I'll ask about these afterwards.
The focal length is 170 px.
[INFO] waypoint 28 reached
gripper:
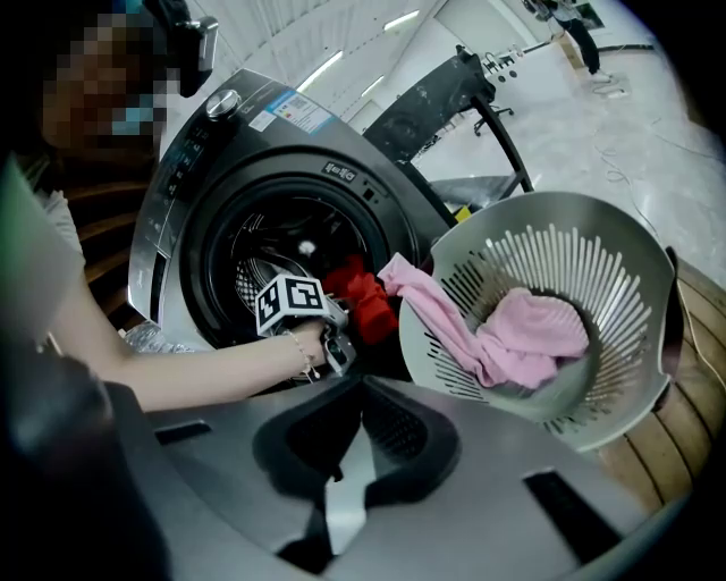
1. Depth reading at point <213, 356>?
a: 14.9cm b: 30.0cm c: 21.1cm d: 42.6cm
a
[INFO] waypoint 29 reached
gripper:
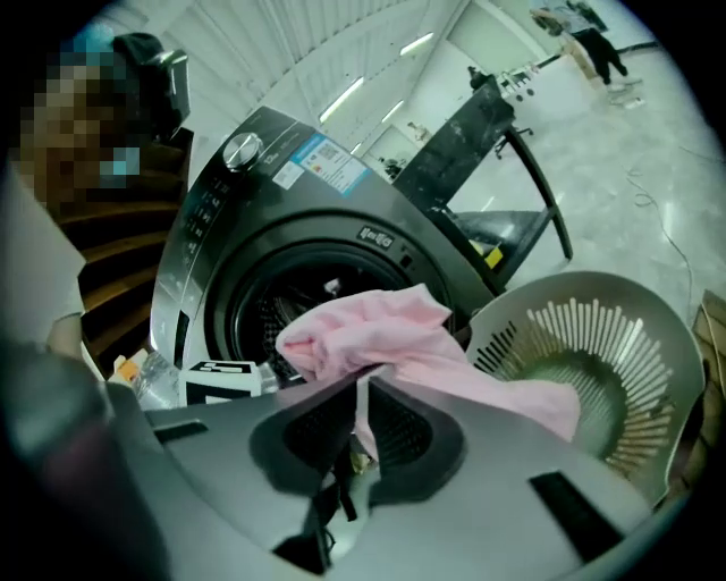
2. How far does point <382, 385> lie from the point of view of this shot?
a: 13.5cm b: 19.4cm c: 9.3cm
c
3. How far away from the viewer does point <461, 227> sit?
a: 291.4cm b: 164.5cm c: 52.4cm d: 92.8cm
d
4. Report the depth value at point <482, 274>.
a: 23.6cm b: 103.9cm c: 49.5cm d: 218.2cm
c
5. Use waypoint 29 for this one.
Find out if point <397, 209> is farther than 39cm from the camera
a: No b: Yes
a
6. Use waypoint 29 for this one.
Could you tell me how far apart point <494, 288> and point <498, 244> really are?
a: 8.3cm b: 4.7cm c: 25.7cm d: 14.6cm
c
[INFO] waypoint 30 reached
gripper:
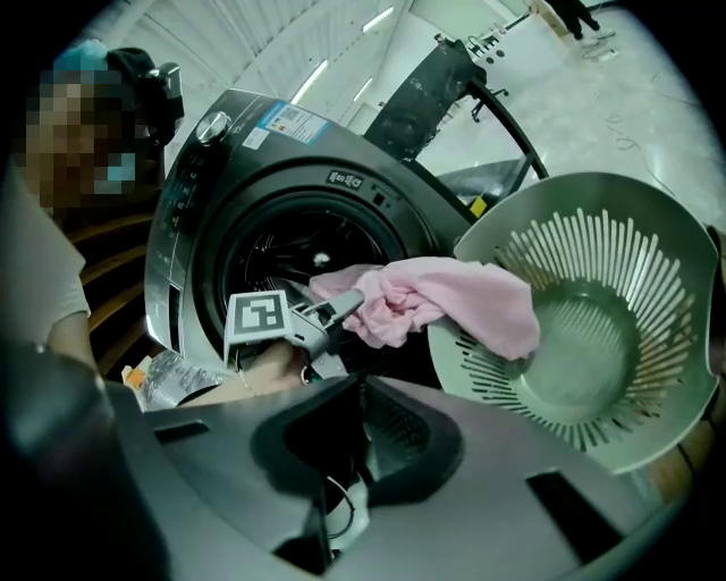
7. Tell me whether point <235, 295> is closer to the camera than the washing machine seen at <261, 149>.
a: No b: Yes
b
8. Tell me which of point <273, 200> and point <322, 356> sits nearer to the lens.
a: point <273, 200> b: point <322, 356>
b
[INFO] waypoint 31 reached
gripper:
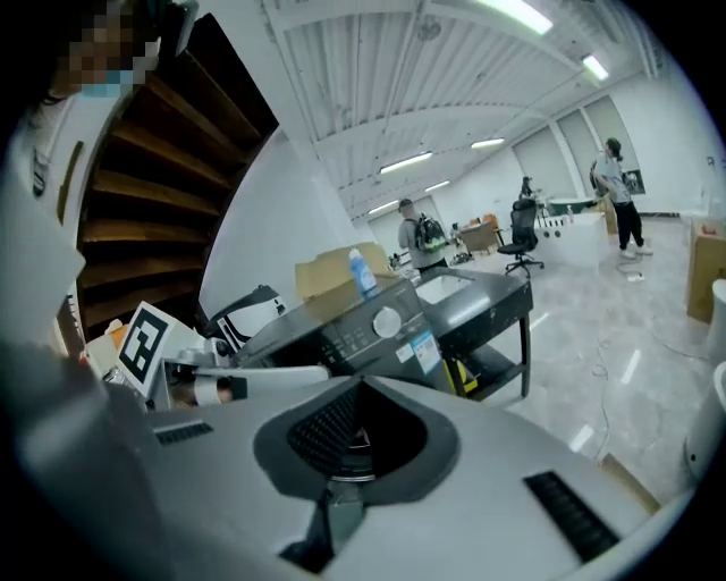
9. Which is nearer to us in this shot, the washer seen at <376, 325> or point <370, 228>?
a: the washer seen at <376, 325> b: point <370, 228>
a
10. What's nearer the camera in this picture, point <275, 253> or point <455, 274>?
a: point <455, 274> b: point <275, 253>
a
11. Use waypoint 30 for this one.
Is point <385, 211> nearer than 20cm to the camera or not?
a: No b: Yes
a
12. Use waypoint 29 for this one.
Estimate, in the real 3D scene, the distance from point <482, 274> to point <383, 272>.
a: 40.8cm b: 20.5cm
a
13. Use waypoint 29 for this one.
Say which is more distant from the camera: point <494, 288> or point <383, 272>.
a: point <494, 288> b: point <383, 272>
a
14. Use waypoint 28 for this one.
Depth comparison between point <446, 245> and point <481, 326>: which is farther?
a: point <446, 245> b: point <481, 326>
b
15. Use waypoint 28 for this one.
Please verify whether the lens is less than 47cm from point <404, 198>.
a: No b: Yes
b
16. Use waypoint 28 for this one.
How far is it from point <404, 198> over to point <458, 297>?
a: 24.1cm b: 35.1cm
a
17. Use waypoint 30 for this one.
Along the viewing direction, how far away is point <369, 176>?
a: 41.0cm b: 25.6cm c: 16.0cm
b
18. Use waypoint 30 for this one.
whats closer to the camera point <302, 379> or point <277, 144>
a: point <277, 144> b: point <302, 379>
b
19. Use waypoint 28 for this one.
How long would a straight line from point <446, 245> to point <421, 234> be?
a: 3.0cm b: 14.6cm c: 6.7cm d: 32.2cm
c
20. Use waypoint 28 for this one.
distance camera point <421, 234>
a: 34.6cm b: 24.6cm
a
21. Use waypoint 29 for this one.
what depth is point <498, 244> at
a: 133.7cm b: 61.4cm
b
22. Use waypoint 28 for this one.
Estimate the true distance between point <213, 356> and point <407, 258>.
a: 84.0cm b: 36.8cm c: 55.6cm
b
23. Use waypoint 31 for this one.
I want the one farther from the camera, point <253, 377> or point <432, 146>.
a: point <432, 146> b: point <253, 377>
a
